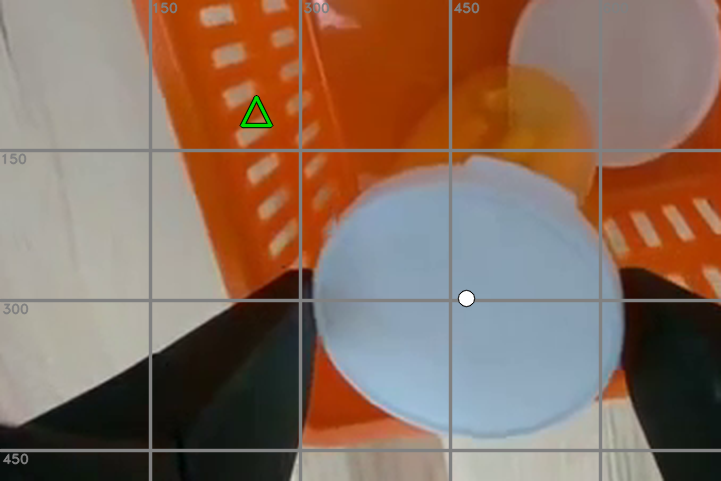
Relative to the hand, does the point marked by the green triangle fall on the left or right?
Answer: Should be left.
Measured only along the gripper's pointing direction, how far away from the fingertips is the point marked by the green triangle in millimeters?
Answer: That'd be 23 mm.
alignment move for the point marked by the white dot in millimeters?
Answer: I'd say 3 mm to the left and 10 mm up.
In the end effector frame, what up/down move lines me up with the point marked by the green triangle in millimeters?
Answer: Target offset 25 mm up.
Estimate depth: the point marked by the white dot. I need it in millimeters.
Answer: Close to 91 mm.
